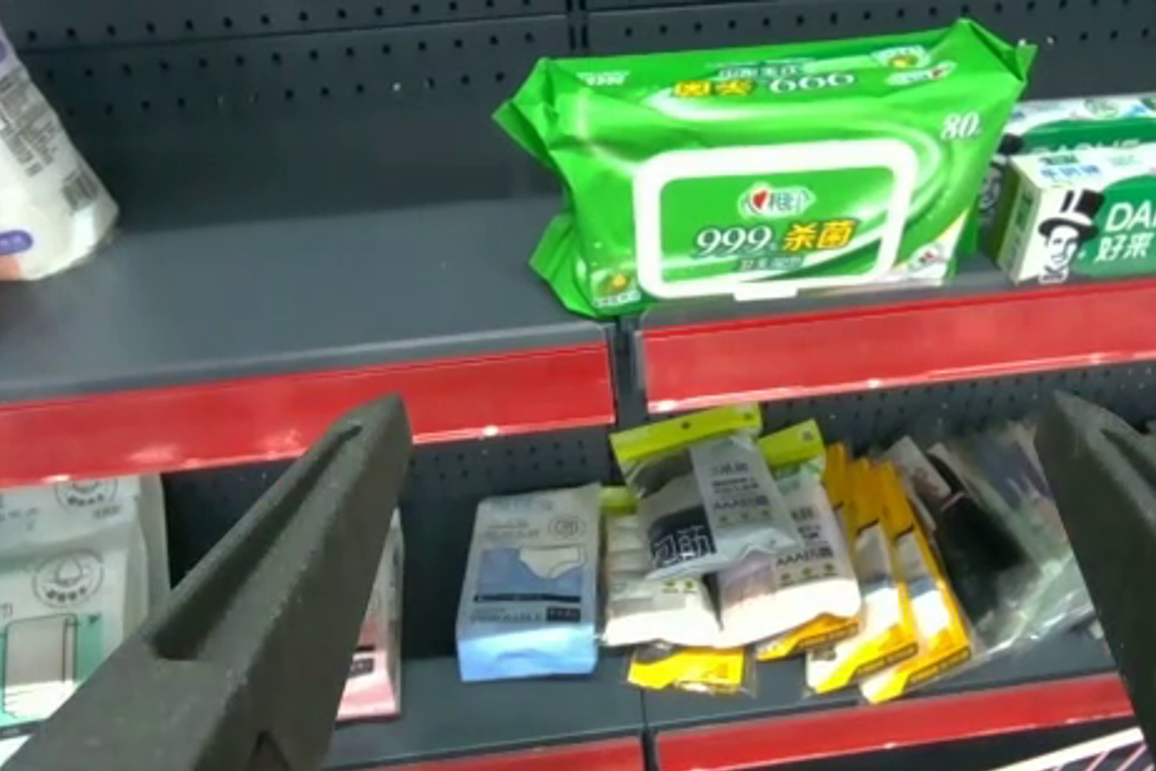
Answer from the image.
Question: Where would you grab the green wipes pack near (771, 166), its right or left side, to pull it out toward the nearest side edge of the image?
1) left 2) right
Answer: 2

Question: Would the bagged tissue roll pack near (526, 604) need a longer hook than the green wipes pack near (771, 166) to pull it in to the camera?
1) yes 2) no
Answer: 1

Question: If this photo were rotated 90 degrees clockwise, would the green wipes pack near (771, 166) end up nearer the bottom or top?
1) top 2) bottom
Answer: 2

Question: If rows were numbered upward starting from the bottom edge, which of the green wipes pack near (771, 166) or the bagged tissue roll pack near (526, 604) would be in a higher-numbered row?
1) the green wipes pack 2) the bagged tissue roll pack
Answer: 1

